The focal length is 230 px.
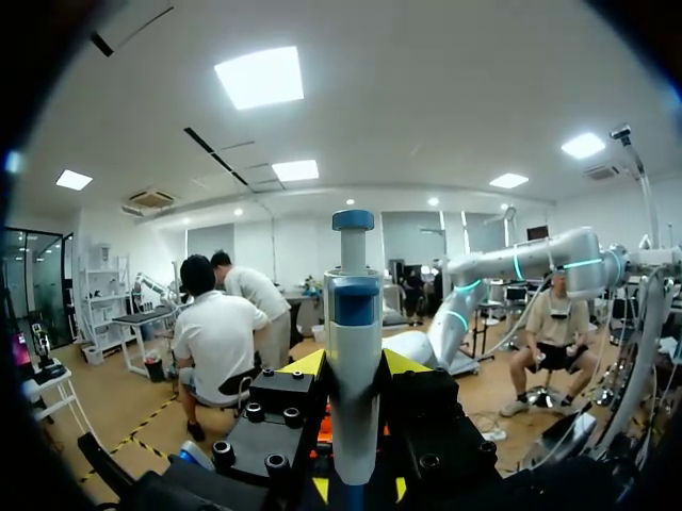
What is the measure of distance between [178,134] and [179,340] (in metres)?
1.90

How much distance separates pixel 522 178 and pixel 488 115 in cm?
229.7

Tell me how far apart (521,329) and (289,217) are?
5439mm

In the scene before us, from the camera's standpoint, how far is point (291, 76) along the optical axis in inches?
44.30

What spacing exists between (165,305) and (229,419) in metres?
1.50

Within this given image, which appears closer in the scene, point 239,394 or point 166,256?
point 239,394

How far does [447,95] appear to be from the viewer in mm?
1406

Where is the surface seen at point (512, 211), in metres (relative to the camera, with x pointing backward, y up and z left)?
(-3.769, 1.141, -3.344)

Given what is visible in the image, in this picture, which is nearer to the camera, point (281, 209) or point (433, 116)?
point (433, 116)

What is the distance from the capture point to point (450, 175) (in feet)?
10.99

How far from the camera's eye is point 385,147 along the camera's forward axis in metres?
2.48

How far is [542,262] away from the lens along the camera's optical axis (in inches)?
17.30

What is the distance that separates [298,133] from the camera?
2018 millimetres

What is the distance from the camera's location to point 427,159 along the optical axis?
110.42 inches

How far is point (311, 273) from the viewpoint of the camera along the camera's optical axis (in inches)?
206.75

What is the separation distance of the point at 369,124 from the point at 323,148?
692 millimetres

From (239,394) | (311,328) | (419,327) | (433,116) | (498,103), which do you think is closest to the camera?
(239,394)

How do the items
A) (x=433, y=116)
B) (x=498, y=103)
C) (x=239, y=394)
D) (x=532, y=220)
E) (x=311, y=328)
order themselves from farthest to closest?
(x=532, y=220), (x=311, y=328), (x=433, y=116), (x=498, y=103), (x=239, y=394)

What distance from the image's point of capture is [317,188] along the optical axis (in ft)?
12.12

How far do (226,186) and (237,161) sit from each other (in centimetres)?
92.6

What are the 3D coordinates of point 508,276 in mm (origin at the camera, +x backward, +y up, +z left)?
(-543, -30, -456)

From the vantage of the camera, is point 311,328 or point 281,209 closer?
point 311,328

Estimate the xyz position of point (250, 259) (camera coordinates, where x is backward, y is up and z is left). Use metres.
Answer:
(-5.149, 0.162, 2.457)
